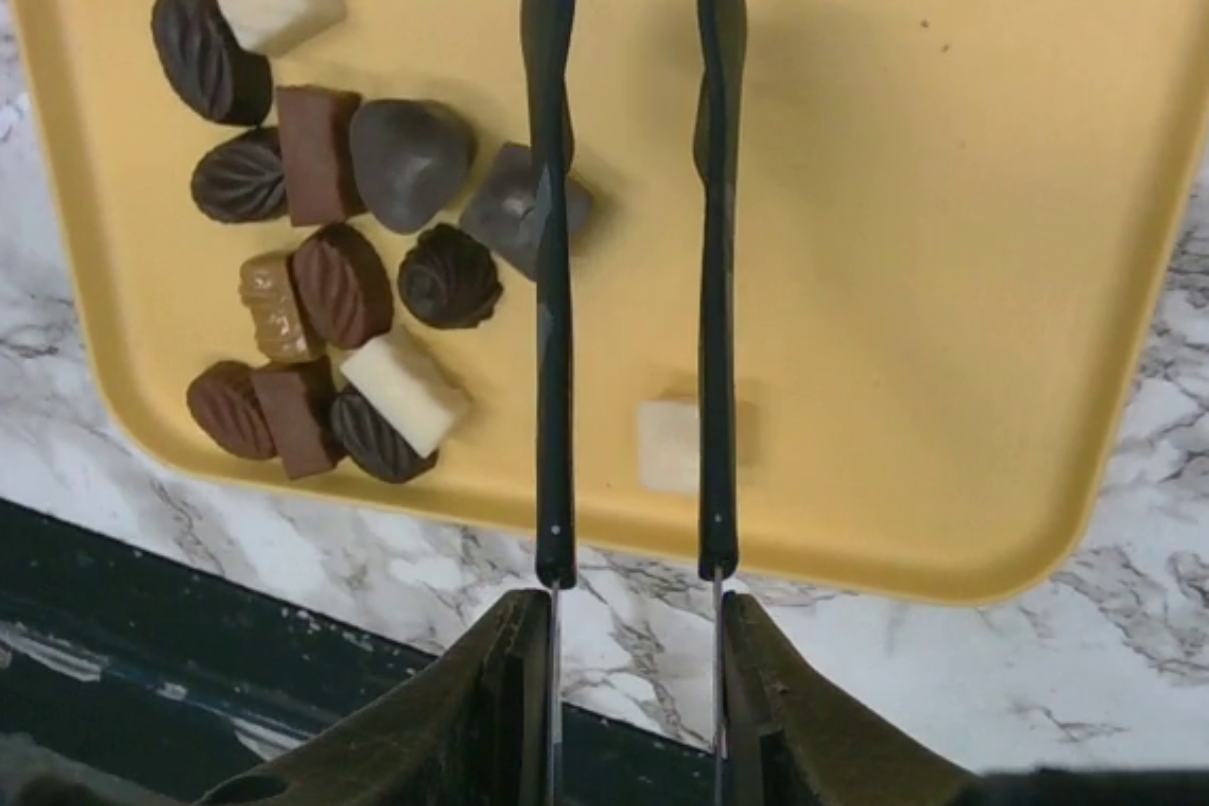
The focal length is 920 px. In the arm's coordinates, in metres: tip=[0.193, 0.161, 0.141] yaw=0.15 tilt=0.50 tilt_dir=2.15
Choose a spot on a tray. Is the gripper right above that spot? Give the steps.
Tray: pixel (978, 109)
Going straight down, the gripper lands at: (749, 378)
Error right in the picture ≈ 0.053 m
Error up in the picture ≈ 0.072 m
Picture right, in the arm's axes = (cos(yaw), sin(yaw)) = (cos(0.15), sin(0.15)) = (0.989, 0.149)
Picture up, in the arm's axes = (-sin(yaw), cos(yaw)) = (-0.149, 0.989)
Move = error right × picture right + error up × picture up = 0.053 × (0.989, 0.149) + 0.072 × (-0.149, 0.989) = (0.042, 0.079) m
New position = tip + move = (0.193, 0.161) + (0.042, 0.079) = (0.235, 0.240) m
Distance to move = √(0.042² + 0.079²) = 0.089 m
Lined up (within 0.02 m)? 0.089 ≥ 0.02, so no
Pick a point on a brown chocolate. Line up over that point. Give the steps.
Brown chocolate: pixel (317, 109)
Going straight down, the gripper lands at: (749, 378)
Error right in the picture ≈ -0.111 m
Error up in the picture ≈ 0.072 m
Picture right, in the arm's axes = (cos(yaw), sin(yaw)) = (cos(0.15), sin(0.15)) = (0.989, 0.149)
Picture up, in the arm's axes = (-sin(yaw), cos(yaw)) = (-0.149, 0.989)
Move = error right × picture right + error up × picture up = -0.111 × (0.989, 0.149) + 0.072 × (-0.149, 0.989) = (-0.121, 0.055) m
New position = tip + move = (0.193, 0.161) + (-0.121, 0.055) = (0.072, 0.216) m
Distance to move = √((-0.121)² + 0.055²) = 0.133 m
Lined up before the move (within 0.02 m)? 0.133 ≥ 0.02, so no
